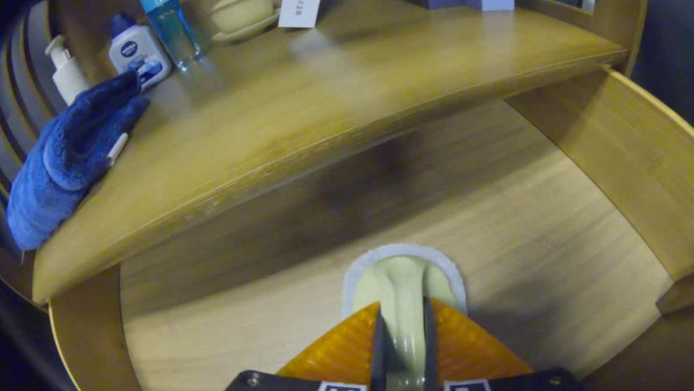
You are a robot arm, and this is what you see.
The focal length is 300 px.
distance from camera to the surface at <580, 344>? Tell me briefly.
Looking through the camera, the surface at <580, 344> is about 11.1 centimetres away.

distance from camera to the surface at <524, 339>? Tell me briefly.
Looking through the camera, the surface at <524, 339> is about 12.8 centimetres away.

distance from camera to the surface at <496, 228>? Tell me briefly.
Looking through the camera, the surface at <496, 228> is about 17.8 centimetres away.

